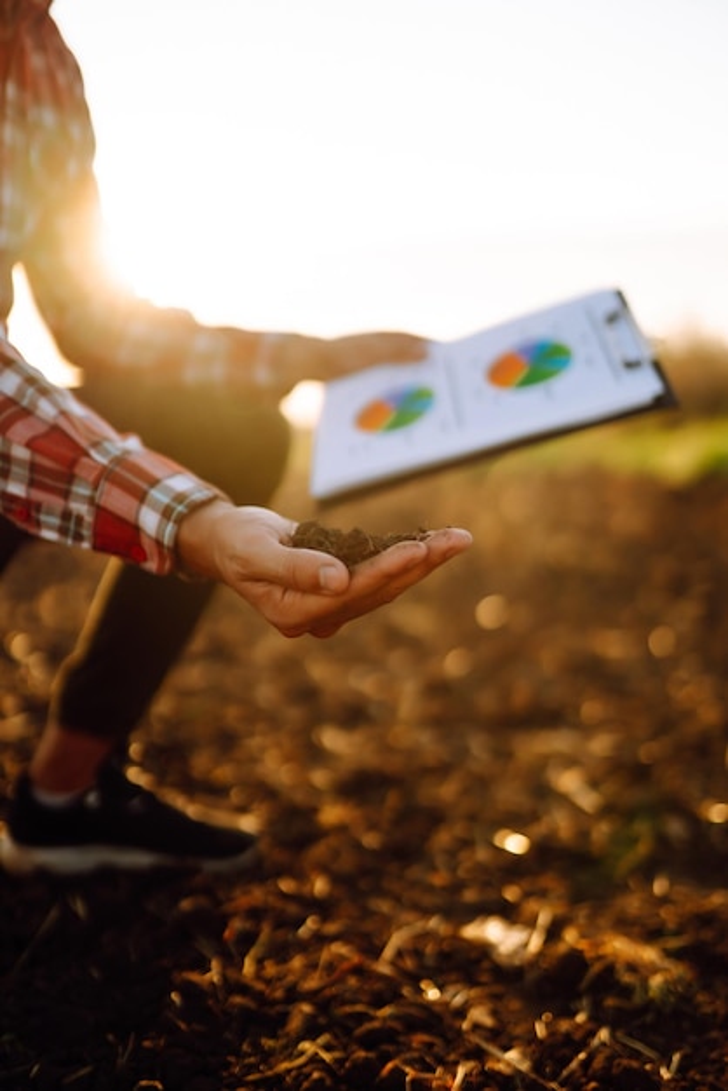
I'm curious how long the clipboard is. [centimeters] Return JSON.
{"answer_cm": 29.4}
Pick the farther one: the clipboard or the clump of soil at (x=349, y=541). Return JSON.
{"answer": "clipboard"}
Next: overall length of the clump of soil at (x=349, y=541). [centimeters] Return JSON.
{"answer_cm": 8.0}
